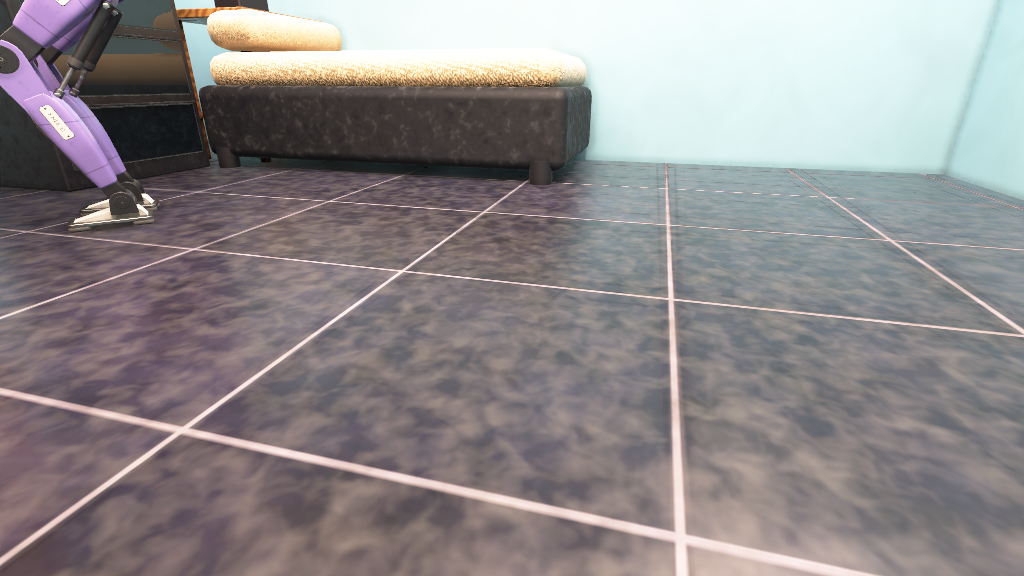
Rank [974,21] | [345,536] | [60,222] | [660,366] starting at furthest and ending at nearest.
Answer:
1. [974,21]
2. [60,222]
3. [660,366]
4. [345,536]

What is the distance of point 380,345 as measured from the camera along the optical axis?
0.837m

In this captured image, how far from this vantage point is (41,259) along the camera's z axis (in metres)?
1.236

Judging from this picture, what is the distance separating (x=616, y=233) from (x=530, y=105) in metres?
0.865

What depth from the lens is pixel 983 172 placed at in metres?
2.148

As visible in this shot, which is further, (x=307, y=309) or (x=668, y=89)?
(x=668, y=89)

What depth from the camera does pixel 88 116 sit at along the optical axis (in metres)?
1.545

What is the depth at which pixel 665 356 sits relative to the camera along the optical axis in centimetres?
80.6

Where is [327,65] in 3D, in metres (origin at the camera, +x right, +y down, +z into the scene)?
(-0.836, -1.008, 2.276)

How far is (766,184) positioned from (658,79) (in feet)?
2.770

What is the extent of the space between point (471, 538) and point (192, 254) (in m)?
1.153

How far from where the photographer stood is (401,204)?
180.5 cm

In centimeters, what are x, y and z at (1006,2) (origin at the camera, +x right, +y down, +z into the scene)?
(208.5, -120.4, 211.8)

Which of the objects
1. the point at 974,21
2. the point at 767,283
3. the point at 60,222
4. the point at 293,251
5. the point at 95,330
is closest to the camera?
the point at 95,330

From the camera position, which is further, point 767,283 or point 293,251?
point 293,251

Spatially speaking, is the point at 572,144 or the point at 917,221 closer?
the point at 917,221

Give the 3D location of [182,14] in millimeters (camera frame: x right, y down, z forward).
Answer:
(-1639, -1361, 2500)

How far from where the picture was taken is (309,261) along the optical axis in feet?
4.030

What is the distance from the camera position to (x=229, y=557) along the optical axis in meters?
0.463

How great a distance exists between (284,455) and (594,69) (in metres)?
2.598

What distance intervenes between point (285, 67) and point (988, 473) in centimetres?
267.5

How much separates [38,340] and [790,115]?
292.2 cm

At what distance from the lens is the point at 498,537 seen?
1.590 feet
